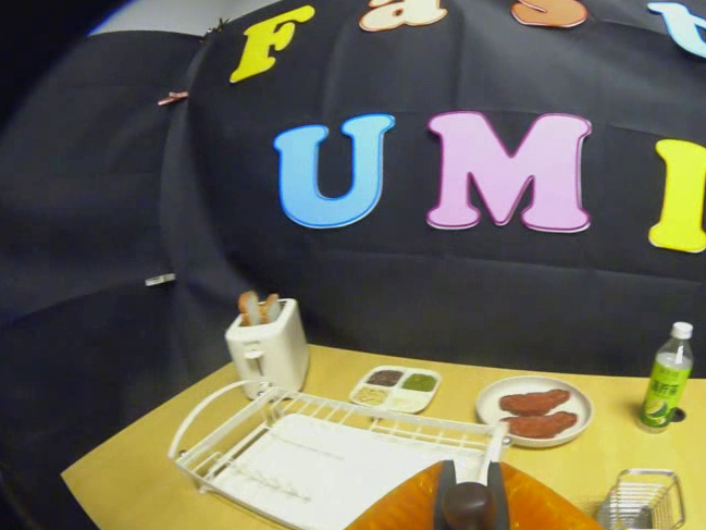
Operator: i need the depth for the divided sauce tray @ (395, 389)
In cm, please.
Robot: 61.6 centimetres.
Operator: Let me know the depth of the green bottle @ (666, 378). In cm, please.
Robot: 33.2 centimetres.
Operator: Looking at this photo, what's the depth of the white dish rack @ (314, 445) in cm?
Robot: 48.0 centimetres.
